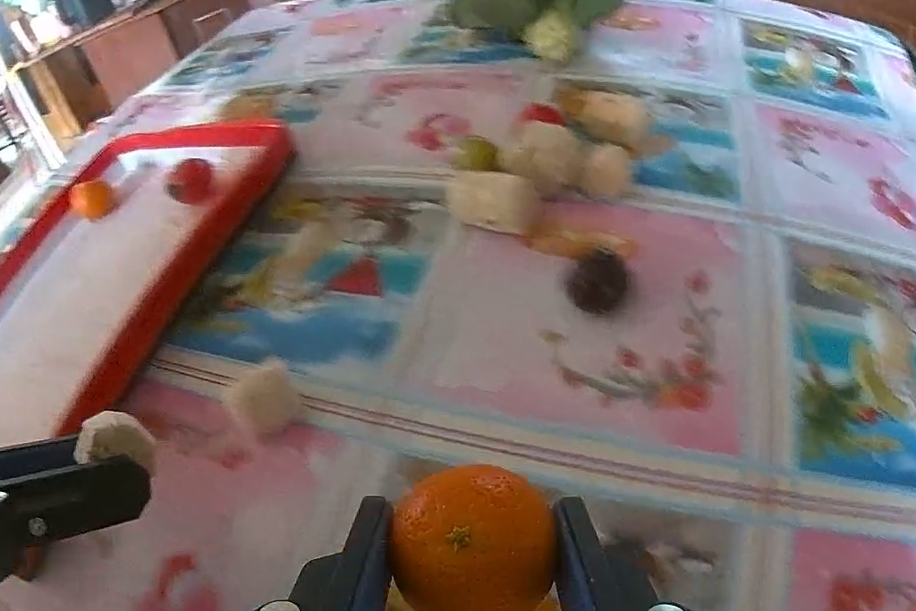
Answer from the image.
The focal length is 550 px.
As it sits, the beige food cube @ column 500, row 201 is 27 mm tall.
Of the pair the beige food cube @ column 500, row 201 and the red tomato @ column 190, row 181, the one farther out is the red tomato.
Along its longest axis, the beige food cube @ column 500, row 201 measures 43 mm.
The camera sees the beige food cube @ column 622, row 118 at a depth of 270 mm.
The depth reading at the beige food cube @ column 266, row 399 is 196 mm.
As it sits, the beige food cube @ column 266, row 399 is 22 mm tall.
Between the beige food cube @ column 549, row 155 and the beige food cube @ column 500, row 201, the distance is 38 mm.
